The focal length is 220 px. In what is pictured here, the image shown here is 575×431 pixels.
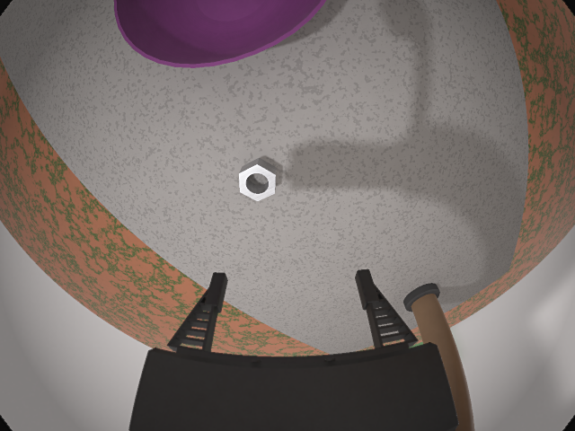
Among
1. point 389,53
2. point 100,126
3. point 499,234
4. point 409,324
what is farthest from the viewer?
point 409,324

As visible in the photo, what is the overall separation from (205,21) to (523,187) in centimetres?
57.1

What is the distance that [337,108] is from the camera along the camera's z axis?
0.200 m

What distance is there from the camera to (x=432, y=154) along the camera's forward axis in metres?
0.226

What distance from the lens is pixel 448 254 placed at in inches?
13.28

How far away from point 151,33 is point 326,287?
1.408 feet

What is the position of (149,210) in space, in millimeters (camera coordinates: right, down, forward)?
(-198, -7, 269)

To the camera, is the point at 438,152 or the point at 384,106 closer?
the point at 384,106

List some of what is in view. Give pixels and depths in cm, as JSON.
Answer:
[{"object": "nut", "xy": [253, 188], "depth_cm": 24.3}]

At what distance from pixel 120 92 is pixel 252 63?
0.160 m

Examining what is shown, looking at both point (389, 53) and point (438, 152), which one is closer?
point (389, 53)

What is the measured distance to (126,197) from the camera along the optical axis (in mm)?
255

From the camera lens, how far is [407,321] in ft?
1.639

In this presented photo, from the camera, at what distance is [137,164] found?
0.747 feet

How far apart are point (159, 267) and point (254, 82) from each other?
1906mm

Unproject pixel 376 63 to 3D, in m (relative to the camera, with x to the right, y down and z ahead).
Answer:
(0.090, -0.153, 0.169)

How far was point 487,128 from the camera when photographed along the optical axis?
195mm

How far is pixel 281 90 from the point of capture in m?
0.189
